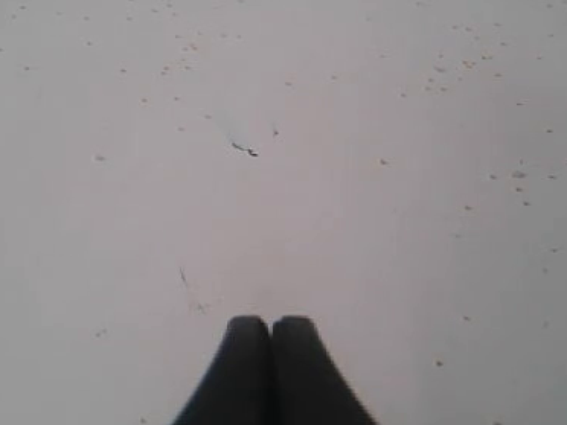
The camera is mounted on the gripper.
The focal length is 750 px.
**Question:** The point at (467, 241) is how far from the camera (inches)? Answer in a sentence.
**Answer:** The point at (467, 241) sits 11.2 in from the camera.

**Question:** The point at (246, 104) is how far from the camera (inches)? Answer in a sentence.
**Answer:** The point at (246, 104) sits 13.4 in from the camera.

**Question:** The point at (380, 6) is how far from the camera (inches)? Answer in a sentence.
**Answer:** The point at (380, 6) sits 15.2 in from the camera.

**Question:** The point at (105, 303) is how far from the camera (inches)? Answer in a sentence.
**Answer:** The point at (105, 303) sits 10.7 in from the camera.

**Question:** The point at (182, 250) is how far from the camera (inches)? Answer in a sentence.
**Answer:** The point at (182, 250) sits 11.3 in from the camera.

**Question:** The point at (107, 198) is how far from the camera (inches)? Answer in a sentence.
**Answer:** The point at (107, 198) sits 12.0 in from the camera.

